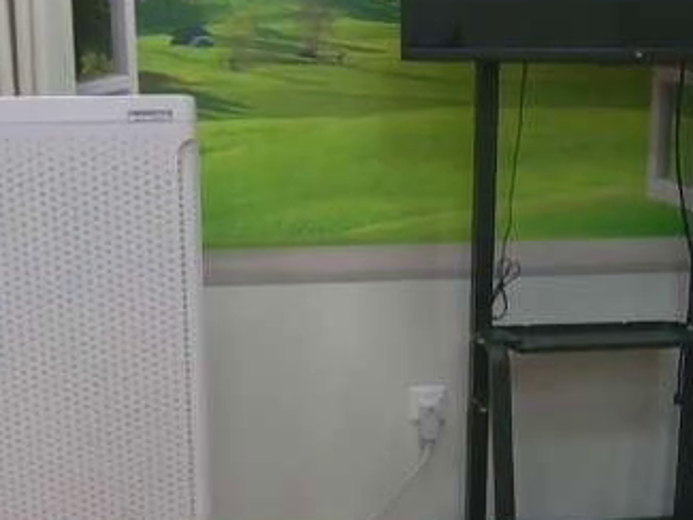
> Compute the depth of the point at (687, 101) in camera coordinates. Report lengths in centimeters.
200.6 centimeters
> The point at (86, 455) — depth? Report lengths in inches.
54.0 inches
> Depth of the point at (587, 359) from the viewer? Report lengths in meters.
2.031 meters
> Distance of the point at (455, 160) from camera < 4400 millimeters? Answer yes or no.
yes
